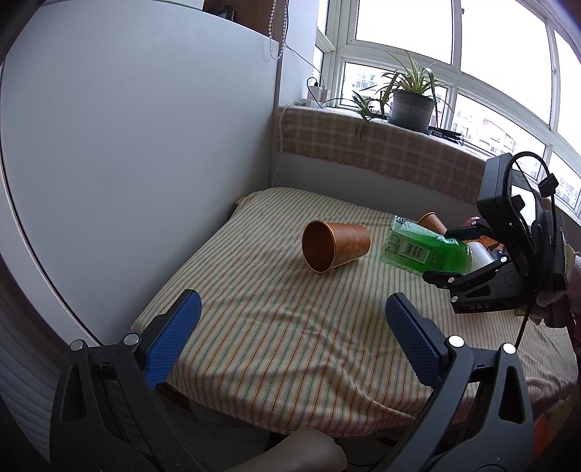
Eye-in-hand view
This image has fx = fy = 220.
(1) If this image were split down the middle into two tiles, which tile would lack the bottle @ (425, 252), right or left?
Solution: left
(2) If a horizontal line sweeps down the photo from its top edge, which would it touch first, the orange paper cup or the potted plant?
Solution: the potted plant
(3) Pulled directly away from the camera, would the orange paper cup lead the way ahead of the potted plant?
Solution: no
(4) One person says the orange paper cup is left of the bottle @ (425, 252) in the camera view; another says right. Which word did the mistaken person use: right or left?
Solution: right
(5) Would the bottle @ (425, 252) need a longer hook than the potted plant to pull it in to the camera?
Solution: no
